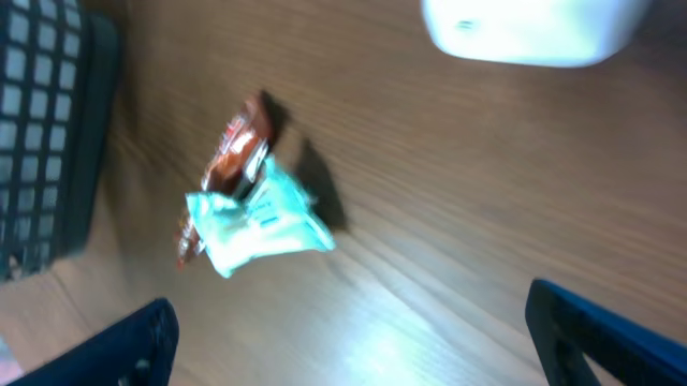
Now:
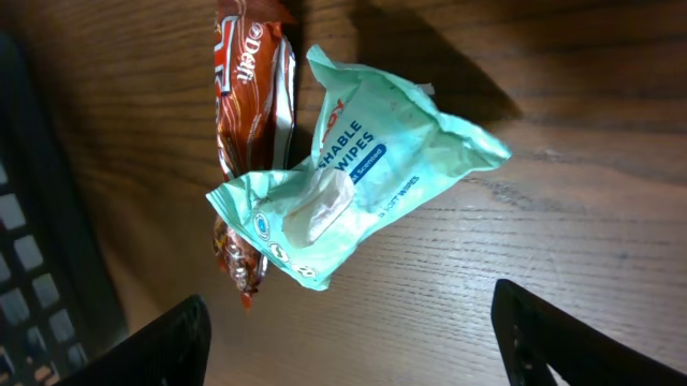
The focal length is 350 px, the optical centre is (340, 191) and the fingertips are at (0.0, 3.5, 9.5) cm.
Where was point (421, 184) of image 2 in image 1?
[288, 243]
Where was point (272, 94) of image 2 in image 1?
[247, 162]
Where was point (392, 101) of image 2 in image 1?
[291, 199]
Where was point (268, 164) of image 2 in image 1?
[230, 194]
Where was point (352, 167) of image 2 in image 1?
[260, 221]
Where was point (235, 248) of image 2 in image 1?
[189, 231]
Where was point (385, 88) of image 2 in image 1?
[291, 192]
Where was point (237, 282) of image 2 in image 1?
[180, 251]
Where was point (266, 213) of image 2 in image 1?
[214, 221]
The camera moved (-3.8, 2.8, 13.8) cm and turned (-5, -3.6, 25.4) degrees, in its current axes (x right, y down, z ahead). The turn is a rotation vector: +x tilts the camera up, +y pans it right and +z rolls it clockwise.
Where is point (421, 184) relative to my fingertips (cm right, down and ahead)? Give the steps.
Same point in image 1: (288, 243)
Lens distortion: small
Corrected for the turn = (288, 243) rotated by (5, 3.6, -25.4) degrees = (330, 225)
Shift in x = 330 - 421 = -91 px
Pixels from centre = 330 - 340 = -10 px
Depth = (focal length * move right - pixels from centre * move ahead) / shift = (350 * (-3.8) - (-10) * 13.8) / (-91) = (-1330 - (-138)) / (-91) = -1192 / (-91) = 13.1 cm
Right of the camera = (x - centre x) * depth / focal length = (421 - 340) * 13.1 / 350 = 3.0 cm
Down from the camera = (y - centre y) * depth / focal length = (184 - 191) * 13.1 / 350 = -0.3 cm
Offset = (right, down, depth) - fingertips = (3.0, -0.3, 13.1) - (0.0, 3.5, 9.5) = (3.0, -3.8, 3.6) cm
Would the fingertips close on that exact spot? no
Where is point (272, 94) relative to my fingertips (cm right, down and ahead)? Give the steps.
Same point in image 1: (247, 162)
Lens distortion: small
Corrected for the turn = (247, 162) rotated by (5, 3.6, -25.4) degrees = (259, 170)
Shift in y = 170 - 94 = 76 px
Pixels from centre = 170 - 191 = -21 px
Depth = (focal length * move down - pixels from centre * move ahead) / shift = (350 * 2.8 - (-21) * 13.8) / 76 = (980 - (-289.8)) / 76 = 1269.8 / 76 = 16.7 cm
Right of the camera = (x - centre x) * depth / focal length = (272 - 340) * 16.7 / 350 = -3.2 cm
Down from the camera = (y - centre y) * depth / focal length = (94 - 191) * 16.7 / 350 = -4.6 cm
Offset = (right, down, depth) - fingertips = (-3.2, -4.6, 16.7) - (0.0, 3.5, 9.5) = (-3.2, -8.1, 7.2) cm
Would the fingertips close on that exact spot? no
